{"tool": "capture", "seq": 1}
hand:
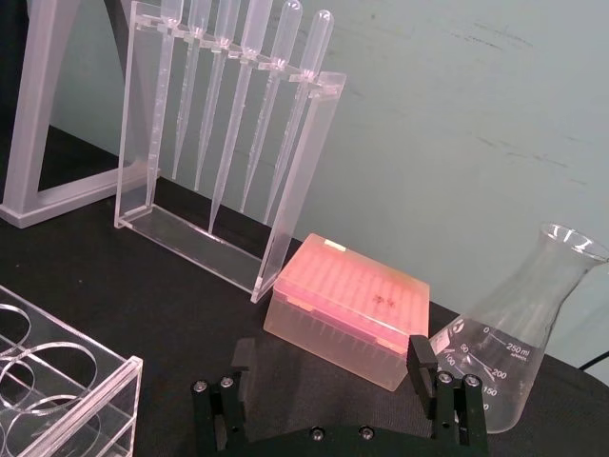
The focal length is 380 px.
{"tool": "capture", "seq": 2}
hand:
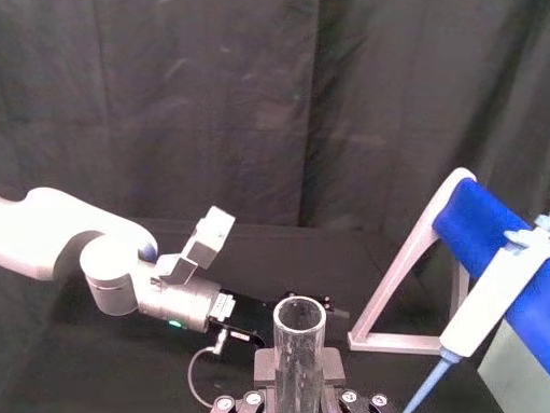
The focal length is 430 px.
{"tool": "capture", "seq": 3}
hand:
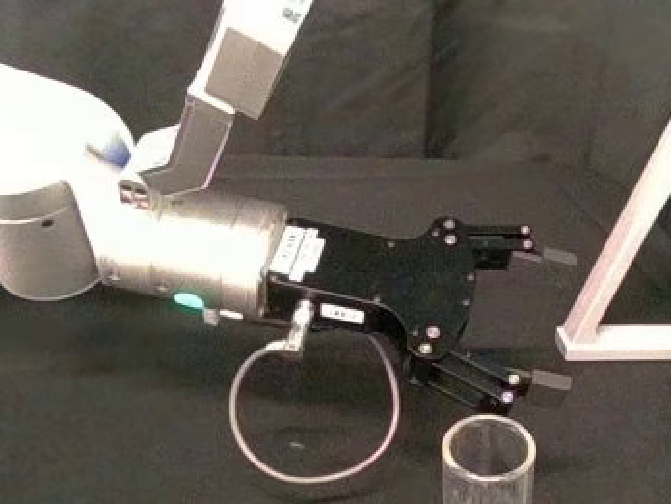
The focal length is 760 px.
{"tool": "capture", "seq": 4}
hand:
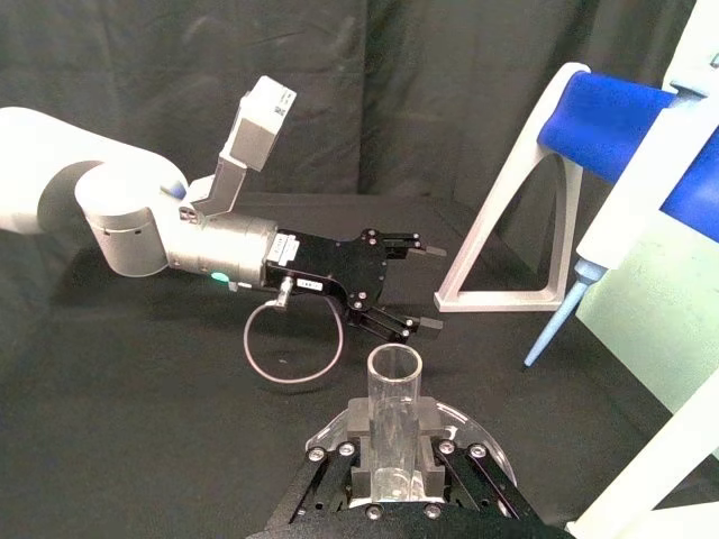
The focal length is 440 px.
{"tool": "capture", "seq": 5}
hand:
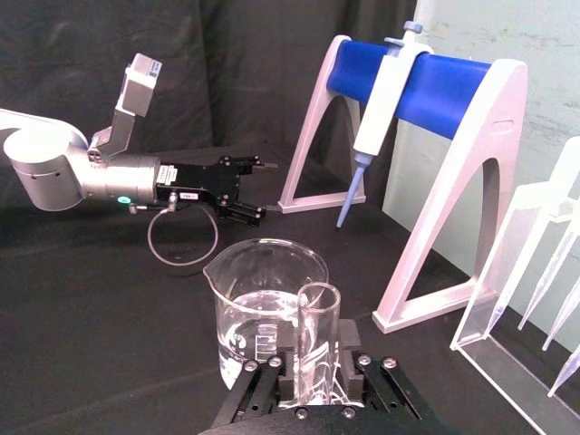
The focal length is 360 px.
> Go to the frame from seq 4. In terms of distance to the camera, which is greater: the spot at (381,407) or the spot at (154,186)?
spot at (154,186)
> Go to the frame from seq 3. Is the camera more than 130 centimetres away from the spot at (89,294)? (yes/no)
No
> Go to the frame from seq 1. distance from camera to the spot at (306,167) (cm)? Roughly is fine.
28
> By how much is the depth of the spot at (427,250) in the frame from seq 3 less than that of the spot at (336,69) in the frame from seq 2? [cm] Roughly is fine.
41
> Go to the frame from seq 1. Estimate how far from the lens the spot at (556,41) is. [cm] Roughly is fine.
51
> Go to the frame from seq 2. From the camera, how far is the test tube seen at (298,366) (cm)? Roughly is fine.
16
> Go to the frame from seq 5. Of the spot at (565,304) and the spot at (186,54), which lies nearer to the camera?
spot at (565,304)
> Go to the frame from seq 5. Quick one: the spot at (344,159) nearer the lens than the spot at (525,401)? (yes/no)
No
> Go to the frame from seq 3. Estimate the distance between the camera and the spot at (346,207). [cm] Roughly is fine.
71
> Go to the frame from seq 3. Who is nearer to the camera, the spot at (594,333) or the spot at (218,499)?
spot at (218,499)
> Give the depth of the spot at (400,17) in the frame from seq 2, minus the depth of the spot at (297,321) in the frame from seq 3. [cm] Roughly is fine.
39
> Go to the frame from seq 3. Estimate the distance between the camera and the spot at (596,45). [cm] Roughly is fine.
76
